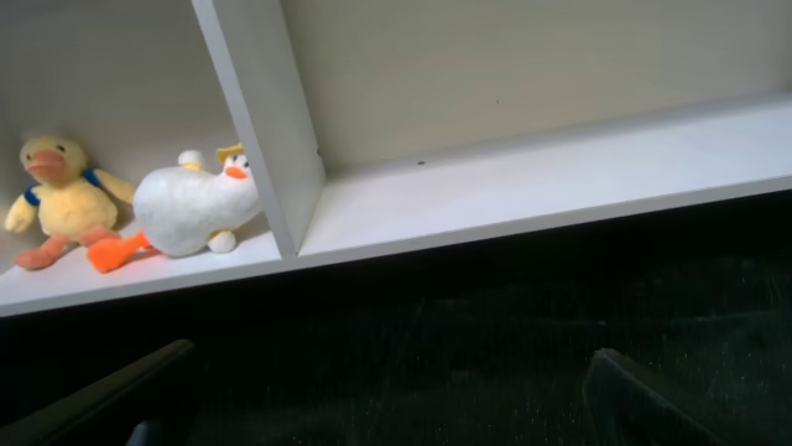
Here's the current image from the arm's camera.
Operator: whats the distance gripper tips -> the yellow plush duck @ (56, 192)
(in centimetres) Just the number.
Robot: 44.5
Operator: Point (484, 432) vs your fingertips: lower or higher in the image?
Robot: lower
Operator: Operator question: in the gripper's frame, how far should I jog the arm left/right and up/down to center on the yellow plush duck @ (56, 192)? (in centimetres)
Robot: left by 33.5, down by 8.3
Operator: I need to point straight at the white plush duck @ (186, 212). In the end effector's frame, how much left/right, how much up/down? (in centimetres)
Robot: left by 16.9, down by 6.8
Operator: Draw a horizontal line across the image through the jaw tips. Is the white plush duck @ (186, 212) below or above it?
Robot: above
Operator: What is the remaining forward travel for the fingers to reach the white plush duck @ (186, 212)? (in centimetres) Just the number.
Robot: 21.0
